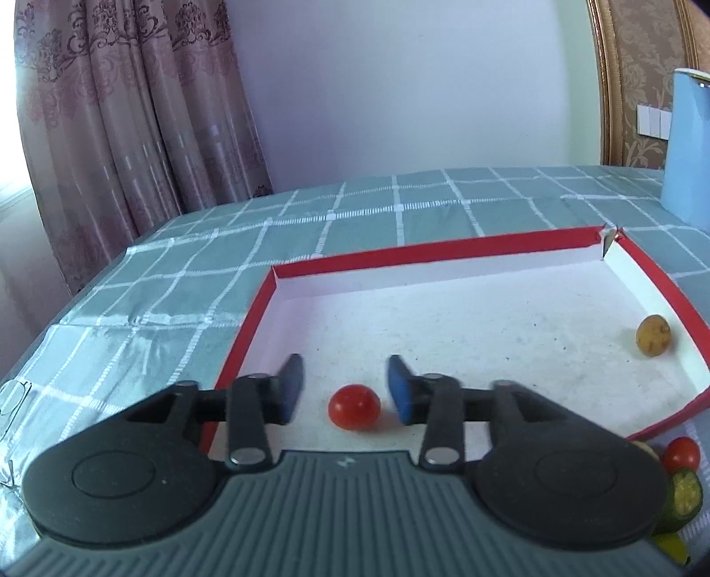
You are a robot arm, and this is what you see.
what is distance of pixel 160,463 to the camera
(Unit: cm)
5.3 centimeters
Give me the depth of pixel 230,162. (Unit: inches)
43.6 inches
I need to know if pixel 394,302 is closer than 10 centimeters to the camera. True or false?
false
